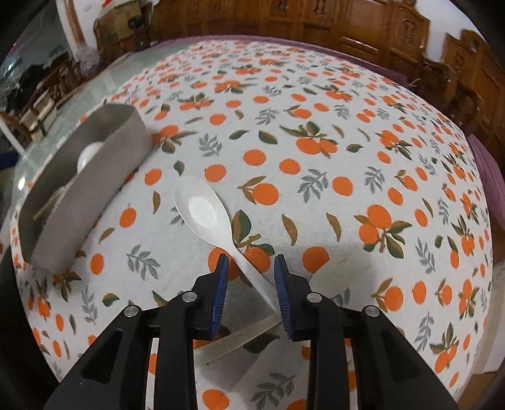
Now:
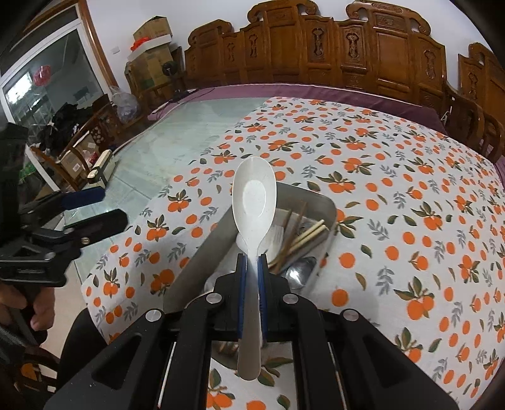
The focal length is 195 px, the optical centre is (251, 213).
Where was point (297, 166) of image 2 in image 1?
[168, 93]
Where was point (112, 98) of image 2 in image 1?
[77, 54]
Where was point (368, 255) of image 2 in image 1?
[178, 172]
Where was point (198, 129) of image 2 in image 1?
[123, 75]
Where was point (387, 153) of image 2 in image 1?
[285, 77]
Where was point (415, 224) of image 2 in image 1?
[277, 143]
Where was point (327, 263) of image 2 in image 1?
[133, 178]
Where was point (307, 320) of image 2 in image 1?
on the gripper
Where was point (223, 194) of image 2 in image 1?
hidden
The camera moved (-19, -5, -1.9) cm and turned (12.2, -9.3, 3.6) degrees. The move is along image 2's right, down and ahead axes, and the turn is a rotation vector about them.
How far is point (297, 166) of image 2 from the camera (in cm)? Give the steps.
Same point in image 1: (168, 93)
Lens distortion: too large to triangulate
Depth by eye ≈ 34.0 cm
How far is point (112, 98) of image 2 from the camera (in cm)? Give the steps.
Same point in image 1: (77, 54)
Lens distortion: too large to triangulate
Depth by eye ≈ 124.6 cm
